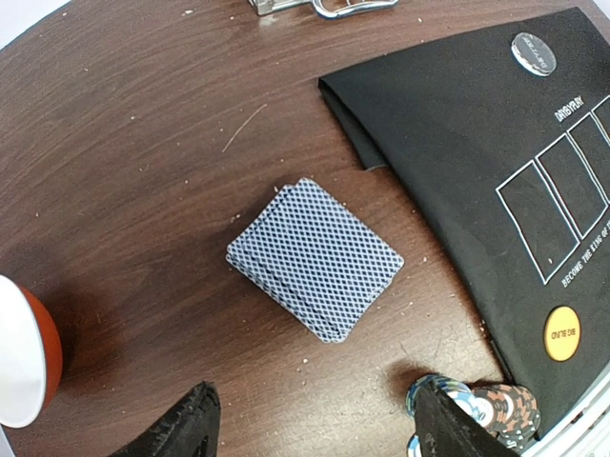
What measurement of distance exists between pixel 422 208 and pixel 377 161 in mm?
48

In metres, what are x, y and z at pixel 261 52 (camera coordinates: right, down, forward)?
(-0.049, -0.171, 0.261)

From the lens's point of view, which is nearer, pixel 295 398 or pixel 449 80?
pixel 295 398

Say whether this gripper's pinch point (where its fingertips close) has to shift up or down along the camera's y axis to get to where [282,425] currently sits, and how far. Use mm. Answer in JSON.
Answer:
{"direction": "down", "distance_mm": 83}

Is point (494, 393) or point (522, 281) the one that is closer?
point (494, 393)

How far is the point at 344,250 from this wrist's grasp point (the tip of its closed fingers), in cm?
11.9

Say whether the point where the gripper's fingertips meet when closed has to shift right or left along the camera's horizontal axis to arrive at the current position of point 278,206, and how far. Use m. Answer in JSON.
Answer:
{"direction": "left", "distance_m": 0.024}

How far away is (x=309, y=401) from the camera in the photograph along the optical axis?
208 mm

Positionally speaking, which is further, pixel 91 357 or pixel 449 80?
pixel 449 80

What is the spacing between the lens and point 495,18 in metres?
0.29

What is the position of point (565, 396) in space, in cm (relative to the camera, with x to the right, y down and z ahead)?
(23.0, 14.5, 20.6)

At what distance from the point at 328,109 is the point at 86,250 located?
9.20 inches

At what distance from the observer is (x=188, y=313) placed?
0.21 m

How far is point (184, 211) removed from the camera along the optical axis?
229 mm

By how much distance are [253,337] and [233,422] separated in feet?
0.22

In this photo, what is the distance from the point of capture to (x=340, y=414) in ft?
0.68

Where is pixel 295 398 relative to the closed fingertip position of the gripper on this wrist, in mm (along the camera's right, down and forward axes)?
(-14, 62, 115)

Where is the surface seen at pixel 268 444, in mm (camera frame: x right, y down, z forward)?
(-34, 151, 200)

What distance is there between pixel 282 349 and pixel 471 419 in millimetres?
163

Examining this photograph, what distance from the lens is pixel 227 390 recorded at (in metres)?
0.21

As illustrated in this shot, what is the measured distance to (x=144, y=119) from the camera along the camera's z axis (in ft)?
0.80

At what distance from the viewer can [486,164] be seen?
9.57 inches

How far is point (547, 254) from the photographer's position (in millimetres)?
234

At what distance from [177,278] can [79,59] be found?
0.940 ft

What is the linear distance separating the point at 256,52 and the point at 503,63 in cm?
26.2
